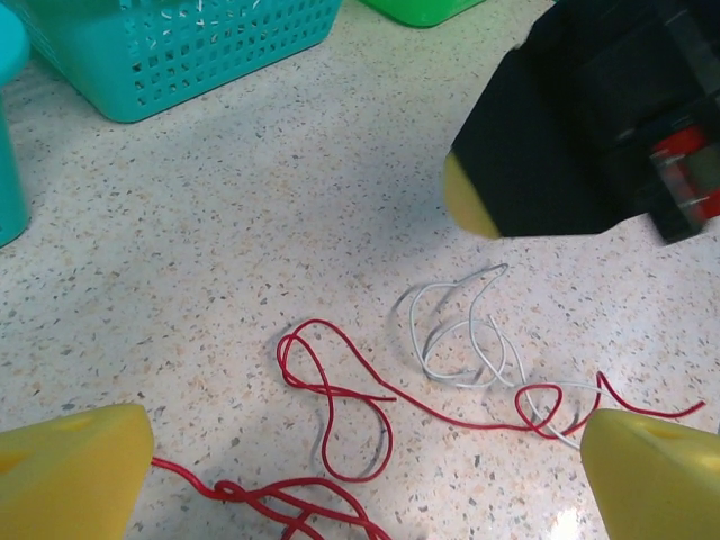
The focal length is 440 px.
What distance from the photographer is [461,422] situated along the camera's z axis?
0.208 meters

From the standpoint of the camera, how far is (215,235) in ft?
0.814

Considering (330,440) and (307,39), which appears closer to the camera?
(330,440)

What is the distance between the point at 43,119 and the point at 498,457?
13.06 inches

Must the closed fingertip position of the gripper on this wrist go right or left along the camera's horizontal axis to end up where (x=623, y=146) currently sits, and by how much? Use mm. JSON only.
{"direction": "right", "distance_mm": 57}

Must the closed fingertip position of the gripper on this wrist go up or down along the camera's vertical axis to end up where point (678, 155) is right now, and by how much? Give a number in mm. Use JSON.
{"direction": "up", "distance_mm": 58}

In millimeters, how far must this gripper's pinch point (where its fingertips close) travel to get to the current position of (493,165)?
92

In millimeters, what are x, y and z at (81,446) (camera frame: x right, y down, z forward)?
(-47, 30, 73)

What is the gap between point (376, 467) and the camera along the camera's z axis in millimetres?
194

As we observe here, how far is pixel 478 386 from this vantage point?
22.1 cm

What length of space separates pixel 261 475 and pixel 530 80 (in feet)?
0.586

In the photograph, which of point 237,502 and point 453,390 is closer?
point 237,502

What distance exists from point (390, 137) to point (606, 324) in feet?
0.613

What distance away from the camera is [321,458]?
0.193 meters

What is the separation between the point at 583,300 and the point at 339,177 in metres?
0.169

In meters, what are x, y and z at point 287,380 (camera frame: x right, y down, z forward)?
(-0.034, 0.053, 0.206)

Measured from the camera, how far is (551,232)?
13.4cm

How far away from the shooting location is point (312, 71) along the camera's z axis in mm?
345

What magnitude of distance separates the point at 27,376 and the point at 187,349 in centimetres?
6.8

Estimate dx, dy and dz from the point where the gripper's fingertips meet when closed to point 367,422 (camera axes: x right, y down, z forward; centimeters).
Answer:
(0.2, 3.7, 11.1)

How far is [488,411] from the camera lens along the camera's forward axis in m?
0.215

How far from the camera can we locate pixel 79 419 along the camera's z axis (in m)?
0.082

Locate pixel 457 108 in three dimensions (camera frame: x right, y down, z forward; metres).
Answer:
(0.077, -0.128, 0.347)

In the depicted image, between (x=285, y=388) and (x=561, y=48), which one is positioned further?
(x=285, y=388)

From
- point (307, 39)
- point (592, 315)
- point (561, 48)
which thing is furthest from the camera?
point (307, 39)

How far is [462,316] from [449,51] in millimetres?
269

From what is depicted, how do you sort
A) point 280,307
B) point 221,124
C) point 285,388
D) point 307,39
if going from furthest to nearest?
point 307,39
point 221,124
point 280,307
point 285,388
